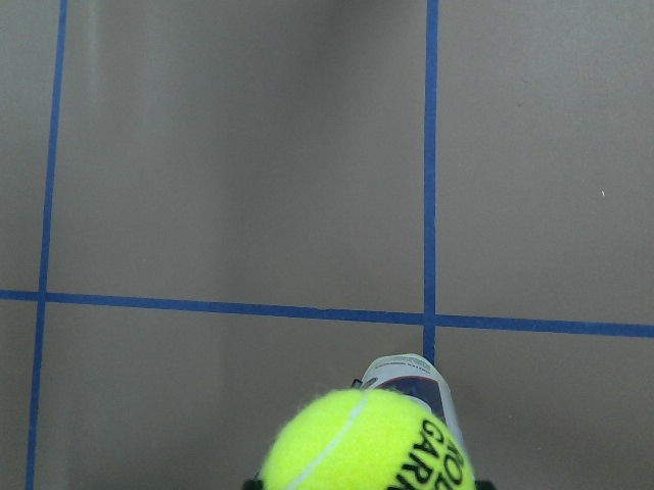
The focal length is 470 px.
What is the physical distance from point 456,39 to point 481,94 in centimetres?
5.6

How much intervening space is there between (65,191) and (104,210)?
5.4cm

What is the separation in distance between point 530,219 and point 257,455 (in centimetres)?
32.3

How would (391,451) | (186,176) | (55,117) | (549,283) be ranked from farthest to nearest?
(55,117), (186,176), (549,283), (391,451)

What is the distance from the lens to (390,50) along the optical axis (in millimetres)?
432

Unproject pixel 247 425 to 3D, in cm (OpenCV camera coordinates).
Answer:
(-7.4, 17.0, 44.1)

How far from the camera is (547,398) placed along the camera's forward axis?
1.263 feet

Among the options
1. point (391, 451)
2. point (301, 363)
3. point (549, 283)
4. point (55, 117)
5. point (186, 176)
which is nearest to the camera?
point (391, 451)

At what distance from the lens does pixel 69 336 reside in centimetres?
49.1

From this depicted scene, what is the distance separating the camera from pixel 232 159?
1.514 ft

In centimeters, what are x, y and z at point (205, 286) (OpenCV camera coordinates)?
(-11.8, 4.2, 45.9)

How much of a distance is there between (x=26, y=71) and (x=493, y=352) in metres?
0.570

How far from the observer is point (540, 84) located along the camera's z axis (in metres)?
0.401

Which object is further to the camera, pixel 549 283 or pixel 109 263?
pixel 109 263

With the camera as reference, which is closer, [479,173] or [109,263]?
[479,173]

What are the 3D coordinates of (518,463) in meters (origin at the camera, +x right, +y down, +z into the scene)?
(0.157, 0.182, 0.387)

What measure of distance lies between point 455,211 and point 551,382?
0.161 meters

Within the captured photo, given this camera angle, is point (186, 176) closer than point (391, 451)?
No

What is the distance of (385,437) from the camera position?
13.1cm

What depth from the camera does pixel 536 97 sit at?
401mm

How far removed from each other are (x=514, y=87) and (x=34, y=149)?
1.627ft

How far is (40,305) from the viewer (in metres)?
0.501

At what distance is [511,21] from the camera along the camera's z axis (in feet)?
1.345
